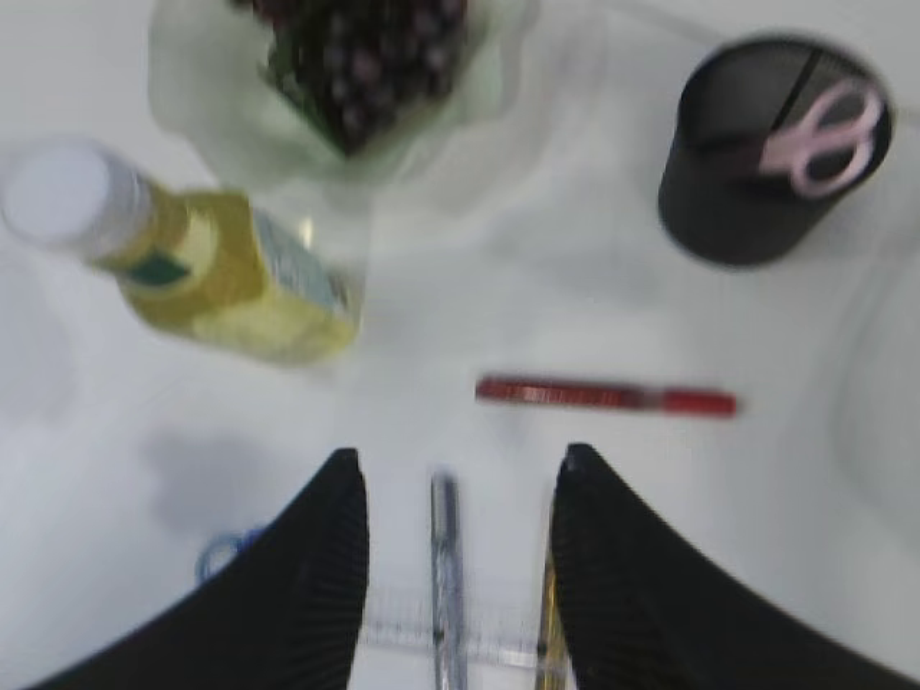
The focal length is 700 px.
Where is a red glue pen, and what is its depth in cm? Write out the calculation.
Pixel: (604, 396)
Opposite edges: (476, 387), (741, 405)
Size in pixels = √((741 - 476)² + (405 - 387)²) = 266 px
Real size ≈ 13.4 cm
Distance from the camera = focal length × real size / size in pixels = 700 × 13.4 / 266 = 35.3 cm
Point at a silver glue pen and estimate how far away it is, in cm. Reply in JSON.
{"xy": [444, 575], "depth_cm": 35.4}
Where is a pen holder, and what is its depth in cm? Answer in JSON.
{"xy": [765, 154], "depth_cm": 32.5}
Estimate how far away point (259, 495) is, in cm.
39.5
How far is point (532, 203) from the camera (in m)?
0.408
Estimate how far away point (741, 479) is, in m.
0.351
